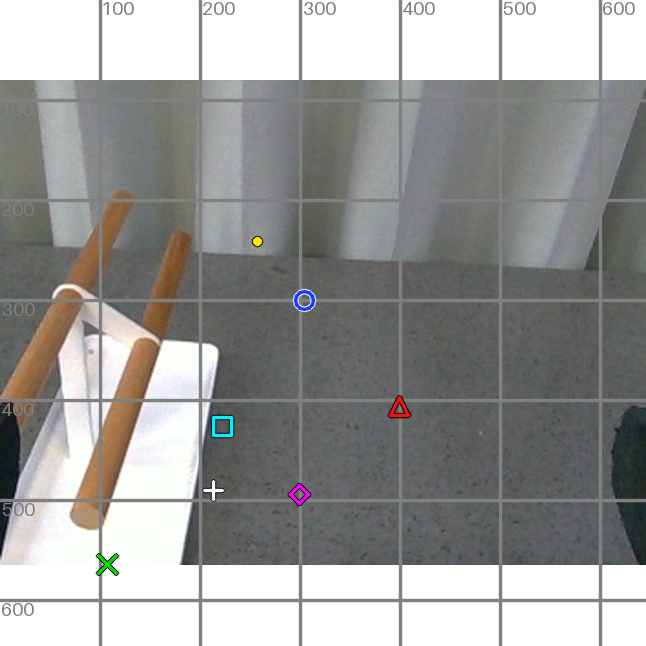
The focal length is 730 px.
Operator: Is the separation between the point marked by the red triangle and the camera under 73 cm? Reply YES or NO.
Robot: YES.
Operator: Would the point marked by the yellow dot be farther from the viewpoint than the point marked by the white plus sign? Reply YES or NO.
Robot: YES.
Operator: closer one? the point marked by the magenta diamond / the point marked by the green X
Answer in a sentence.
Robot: Of the point marked by the magenta diamond and the point marked by the green X, nearest the camera position is the point marked by the green X.
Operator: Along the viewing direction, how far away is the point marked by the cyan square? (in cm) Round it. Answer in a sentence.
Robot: The range from the camera to the point marked by the cyan square is 50 cm.
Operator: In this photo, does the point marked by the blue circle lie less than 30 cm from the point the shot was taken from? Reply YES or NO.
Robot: NO.
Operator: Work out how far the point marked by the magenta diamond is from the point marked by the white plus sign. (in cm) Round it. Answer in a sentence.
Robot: Between the point marked by the magenta diamond and the point marked by the white plus sign, the distance is 5 cm.
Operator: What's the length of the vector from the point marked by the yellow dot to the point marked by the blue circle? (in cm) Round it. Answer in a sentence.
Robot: distance from the point marked by the yellow dot to the point marked by the blue circle is roughly 9 cm
